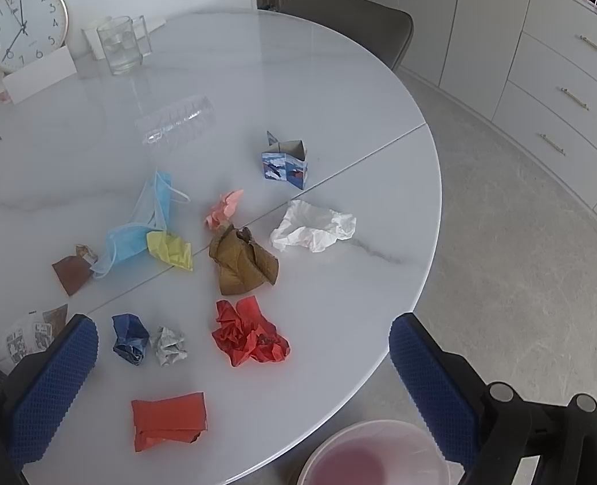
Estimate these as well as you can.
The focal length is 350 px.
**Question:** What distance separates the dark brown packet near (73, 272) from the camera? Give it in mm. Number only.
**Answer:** 373

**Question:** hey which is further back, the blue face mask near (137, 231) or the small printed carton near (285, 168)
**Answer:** small printed carton

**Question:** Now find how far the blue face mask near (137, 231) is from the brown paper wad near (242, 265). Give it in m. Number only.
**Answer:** 0.131

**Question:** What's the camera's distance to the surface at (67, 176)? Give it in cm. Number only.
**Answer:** 48.3

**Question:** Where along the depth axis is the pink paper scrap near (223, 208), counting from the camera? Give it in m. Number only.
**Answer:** 0.425

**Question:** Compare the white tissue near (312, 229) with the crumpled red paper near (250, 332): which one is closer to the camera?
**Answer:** crumpled red paper

